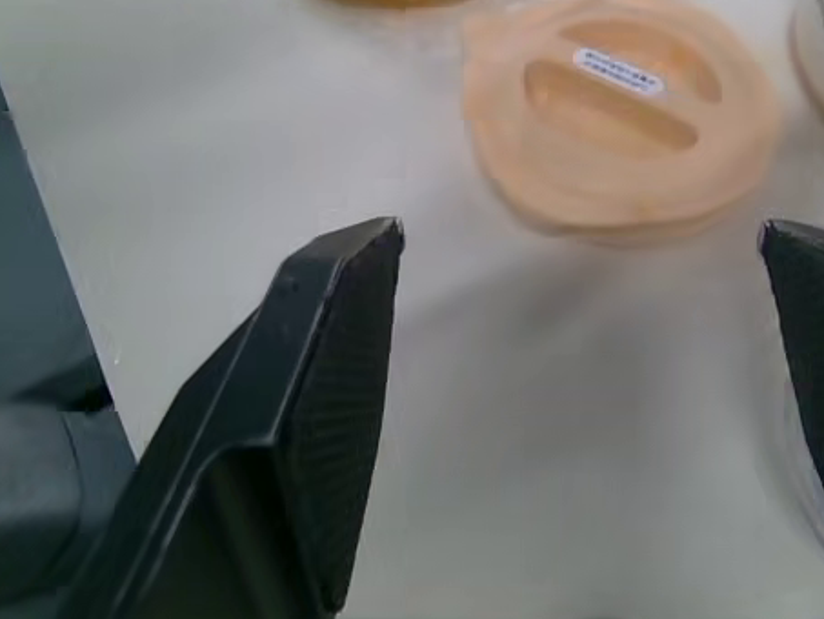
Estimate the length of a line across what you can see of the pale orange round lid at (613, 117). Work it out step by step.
Actual size ~ 12.3 cm
Endpoints: (466, 117), (781, 117)
Size in pixels = 781 - 466 = 315 px
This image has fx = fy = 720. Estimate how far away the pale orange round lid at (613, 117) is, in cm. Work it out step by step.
Distance = focal length * actual size / size in pixels = 720 * 12.3 / 315 = 28.1 cm
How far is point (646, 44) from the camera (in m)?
0.299
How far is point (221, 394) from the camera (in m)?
0.062
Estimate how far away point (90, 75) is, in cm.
30.2
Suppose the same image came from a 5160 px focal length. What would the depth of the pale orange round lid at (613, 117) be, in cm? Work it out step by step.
Distance = focal length * actual size / size in pixels = 5160 * 12.3 / 315 = 201.5 cm
